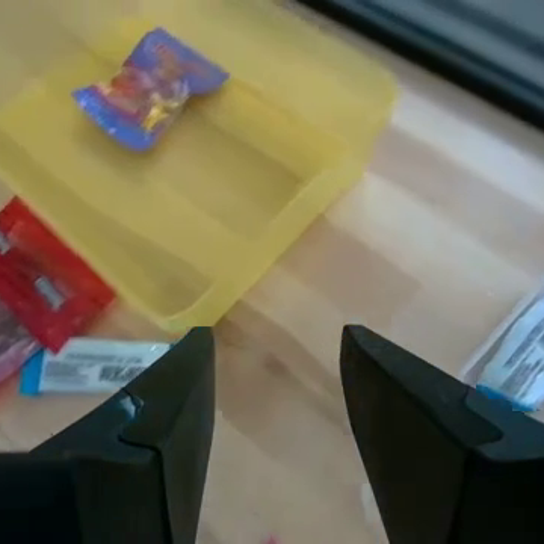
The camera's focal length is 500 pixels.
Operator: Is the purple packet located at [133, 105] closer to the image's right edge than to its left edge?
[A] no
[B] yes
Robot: A
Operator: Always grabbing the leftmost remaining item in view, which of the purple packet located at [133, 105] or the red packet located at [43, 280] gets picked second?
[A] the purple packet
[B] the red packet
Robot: A
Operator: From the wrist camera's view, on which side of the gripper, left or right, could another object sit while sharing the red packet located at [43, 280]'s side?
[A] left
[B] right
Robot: A
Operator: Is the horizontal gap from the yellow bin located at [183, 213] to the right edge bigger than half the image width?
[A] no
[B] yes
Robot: B
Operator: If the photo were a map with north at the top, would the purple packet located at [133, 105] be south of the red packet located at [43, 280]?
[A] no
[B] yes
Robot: A
